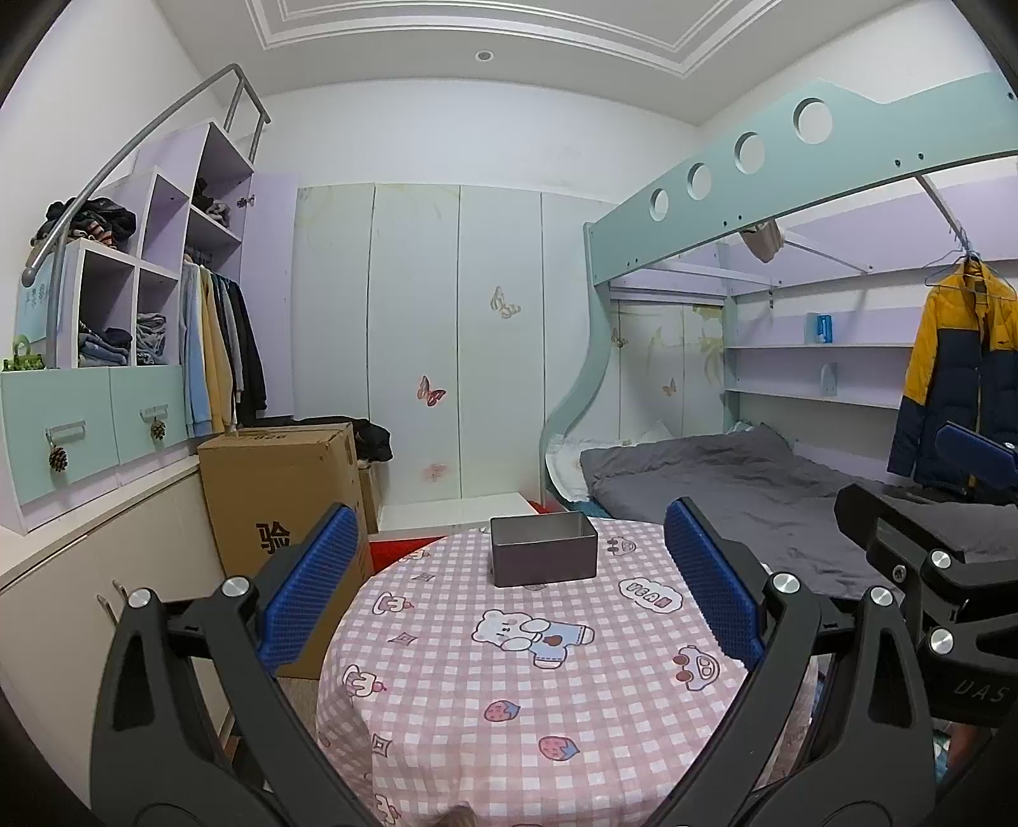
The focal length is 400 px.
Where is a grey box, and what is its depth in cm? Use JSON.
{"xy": [535, 549], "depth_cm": 48.1}
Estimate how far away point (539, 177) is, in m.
1.749
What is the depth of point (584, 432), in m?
1.854
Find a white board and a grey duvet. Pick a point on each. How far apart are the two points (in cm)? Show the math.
White board: pixel (500, 222), depth ≈ 170.2 cm
Grey duvet: pixel (765, 498), depth ≈ 109.7 cm
Offset in the image plane ≈ 145.9 cm
Depth offset = 170.2 - 109.7 = 60.5 cm
Distance = √(offset in the image plane² + depth offset²) = √(145.9² + 60.5²) = 157.9 cm
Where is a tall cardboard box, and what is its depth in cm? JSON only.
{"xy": [270, 483], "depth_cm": 88.0}
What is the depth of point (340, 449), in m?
1.012
